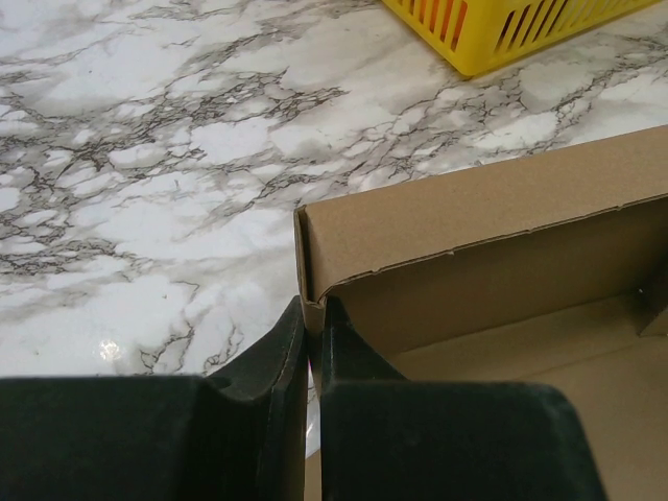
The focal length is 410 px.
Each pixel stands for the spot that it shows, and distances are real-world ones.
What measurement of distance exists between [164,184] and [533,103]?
0.29m

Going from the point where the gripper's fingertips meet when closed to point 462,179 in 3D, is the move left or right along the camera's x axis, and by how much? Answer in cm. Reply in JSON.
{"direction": "right", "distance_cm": 4.8}

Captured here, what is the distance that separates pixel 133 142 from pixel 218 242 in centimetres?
11.3

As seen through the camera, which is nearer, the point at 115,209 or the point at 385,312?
the point at 385,312

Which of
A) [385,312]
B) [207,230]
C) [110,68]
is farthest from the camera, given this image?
[110,68]

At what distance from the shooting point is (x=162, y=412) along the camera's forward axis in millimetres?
32

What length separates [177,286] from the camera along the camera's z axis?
243 mm

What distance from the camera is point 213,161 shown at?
28.9 centimetres

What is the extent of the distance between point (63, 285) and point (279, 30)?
0.27 metres

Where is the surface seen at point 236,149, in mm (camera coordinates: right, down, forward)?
(-73, -76, 295)

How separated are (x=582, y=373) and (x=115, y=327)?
0.26 metres

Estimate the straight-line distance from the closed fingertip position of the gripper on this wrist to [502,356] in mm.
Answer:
125

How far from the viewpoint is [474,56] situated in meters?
0.31

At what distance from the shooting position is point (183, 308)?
0.777ft

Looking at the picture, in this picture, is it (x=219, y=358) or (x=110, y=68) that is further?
(x=110, y=68)

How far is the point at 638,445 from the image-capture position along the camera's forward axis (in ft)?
0.65

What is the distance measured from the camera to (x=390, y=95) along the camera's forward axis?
1.064 ft

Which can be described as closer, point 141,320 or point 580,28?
point 141,320

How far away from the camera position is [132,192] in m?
0.28

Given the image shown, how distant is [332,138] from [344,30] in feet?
0.43

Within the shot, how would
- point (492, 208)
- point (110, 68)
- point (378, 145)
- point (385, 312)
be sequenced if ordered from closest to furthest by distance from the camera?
point (492, 208) → point (385, 312) → point (378, 145) → point (110, 68)

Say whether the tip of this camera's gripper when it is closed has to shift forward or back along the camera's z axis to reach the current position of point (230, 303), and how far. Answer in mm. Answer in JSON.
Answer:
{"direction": "forward", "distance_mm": 89}

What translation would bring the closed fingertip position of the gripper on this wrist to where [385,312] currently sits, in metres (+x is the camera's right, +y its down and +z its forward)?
(0.028, 0.007, 0.035)

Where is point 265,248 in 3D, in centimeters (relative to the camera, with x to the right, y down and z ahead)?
(-4.4, -0.4, 25.6)

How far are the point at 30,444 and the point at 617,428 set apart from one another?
24.7 cm

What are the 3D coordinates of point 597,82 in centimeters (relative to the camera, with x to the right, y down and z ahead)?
(21.6, -14.3, 33.5)

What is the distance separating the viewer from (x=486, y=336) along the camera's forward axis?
0.742 ft
